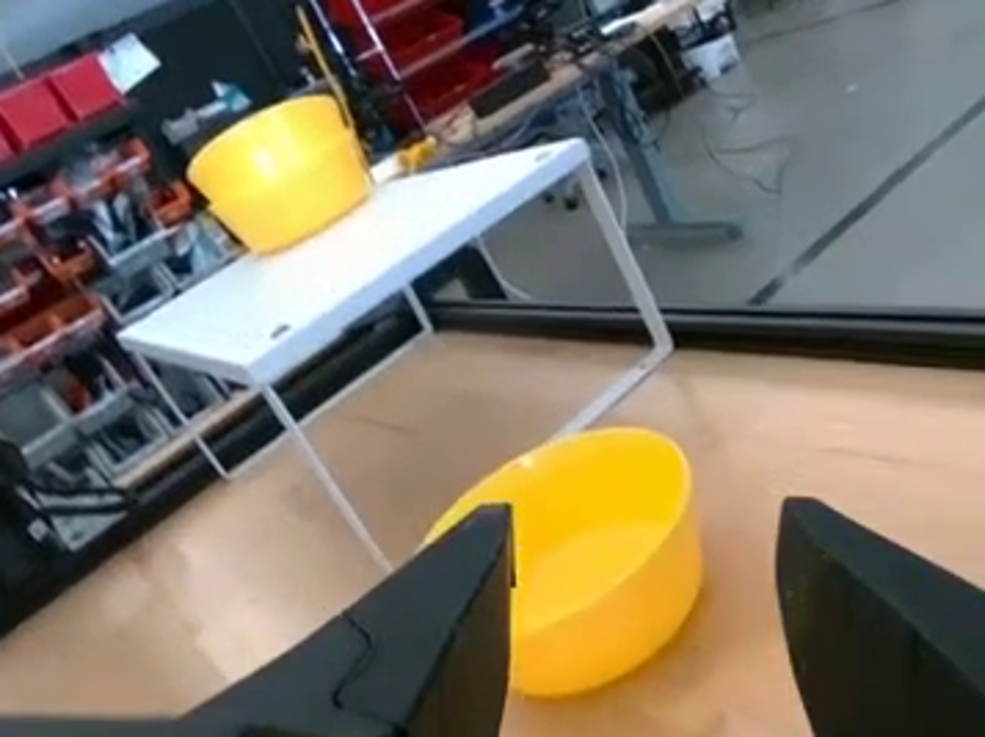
Prompt: After a 560 millimeters push forward along its pointing axis, is the end effector still shy of the yellow bowl at 597,489? (yes/no)
Response: No.

Prompt: gripper axis vs the yellow bowl at 597,489: inside 50 millimeters? (yes/no)
Response: No.

